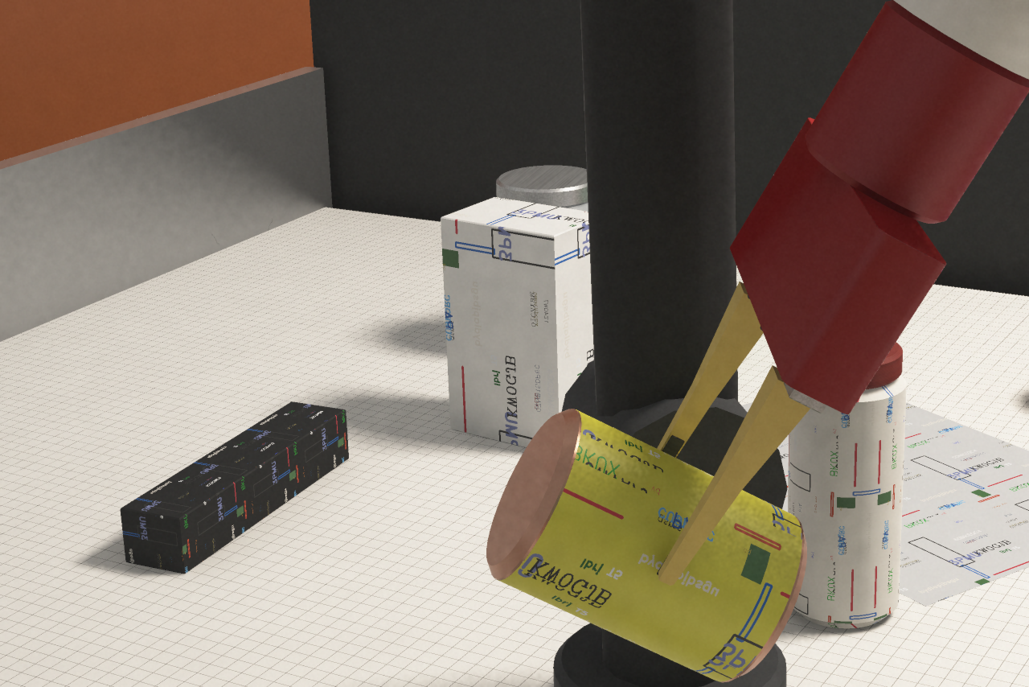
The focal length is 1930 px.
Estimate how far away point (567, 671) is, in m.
0.93
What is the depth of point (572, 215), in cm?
126.9
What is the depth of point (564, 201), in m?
1.40
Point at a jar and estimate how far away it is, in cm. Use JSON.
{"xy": [851, 502], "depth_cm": 100.3}
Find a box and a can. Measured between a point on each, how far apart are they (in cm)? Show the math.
Box: pixel (233, 487), depth ≈ 115.9 cm
Can: pixel (617, 535), depth ≈ 73.4 cm
Gap across the image ≈ 20.8 cm
Depth gap = 115.9 - 73.4 = 42.5 cm
Straight-line distance = sqrt(gap across the image^2 + depth gap^2) = sqrt(20.8^2 + 42.5^2) = 47.3 cm
